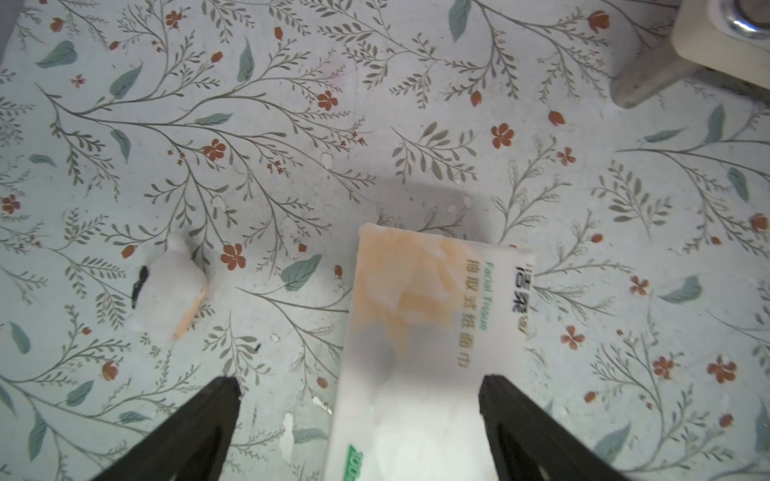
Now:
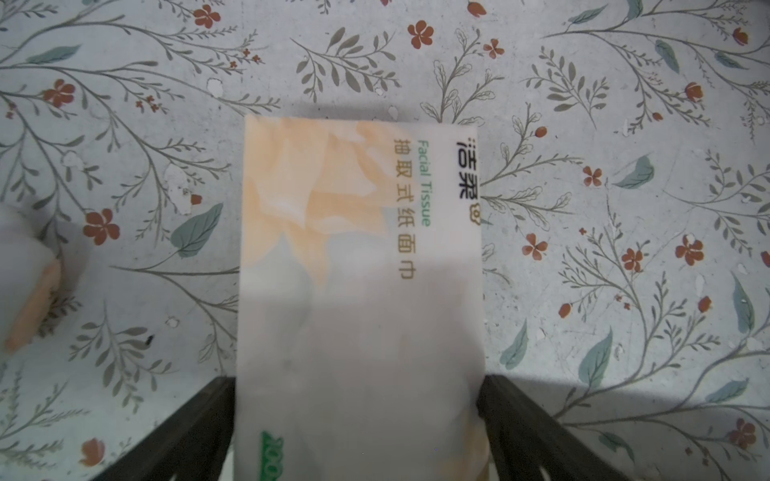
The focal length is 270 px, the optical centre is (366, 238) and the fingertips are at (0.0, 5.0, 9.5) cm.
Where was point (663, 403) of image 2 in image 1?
out of view
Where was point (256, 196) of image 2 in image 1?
[364, 285]
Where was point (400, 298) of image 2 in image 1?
[456, 379]
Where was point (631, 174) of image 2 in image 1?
[678, 291]
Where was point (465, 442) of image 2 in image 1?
out of view
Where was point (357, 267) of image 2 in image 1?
[428, 351]
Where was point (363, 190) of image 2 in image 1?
[439, 296]
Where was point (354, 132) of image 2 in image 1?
[438, 249]
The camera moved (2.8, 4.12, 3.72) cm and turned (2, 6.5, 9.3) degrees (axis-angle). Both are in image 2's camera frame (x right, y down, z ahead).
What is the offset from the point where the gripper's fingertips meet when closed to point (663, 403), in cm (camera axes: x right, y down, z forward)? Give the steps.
In image 1: out of view, so can't triangulate
Depth ≈ 14.2 cm
Right of the camera ≈ 15.7 cm
Down from the camera ≈ 8.2 cm
From the fingertips = (right, down, depth) - fingertips = (15.7, 8.2, 14.2) - (0.0, 5.0, 9.5) = (15.7, 3.2, 4.7) cm
Would the fingertips close on that exact spot? no
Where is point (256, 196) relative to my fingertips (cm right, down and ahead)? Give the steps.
In image 1: (364, 285)
Lens distortion: small
Without the rotation = (364, 285) rotated by (-2, -6.5, -9.3) degrees = (342, 297)
Parallax in y = 297 - 196 = 101 px
Pixels from centre = 297 - 238 = 59 px
Depth = (focal length · move down - pixels from centre · move ahead) / parallax = (270 · 4.12 - 59 · 3.72) / 101 = (1112.4 - 219.48) / 101 = 892.92 / 101 = 8.8 cm
Right of the camera = (x - centre x) · depth / focal length = (256 - 366) · 8.8 / 270 = -3.6 cm
Down from the camera = (y - centre y) · depth / focal length = (196 - 238) · 8.8 / 270 = -1.4 cm
From the fingertips = (right, down, depth) - fingertips = (-3.6, -1.4, 8.8) - (0.0, 5.0, 9.5) = (-3.6, -6.4, -0.7) cm
Would the fingertips close on that exact spot? no
